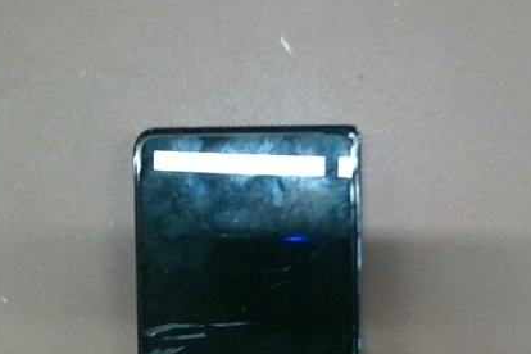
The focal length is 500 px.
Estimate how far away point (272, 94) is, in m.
0.16
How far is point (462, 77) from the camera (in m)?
0.16
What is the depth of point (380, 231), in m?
0.16
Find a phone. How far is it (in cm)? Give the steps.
Pixel: (246, 313)
Edge pixels: (137, 330), (358, 327)
Apparent size = √((358 − 137)² + (330 − 327)²) = 221 px
Actual size ≈ 6.7 cm
Distance from the camera = focal length × actual size ÷ apparent size = 500 × 6.7 ÷ 221 = 15.2 cm
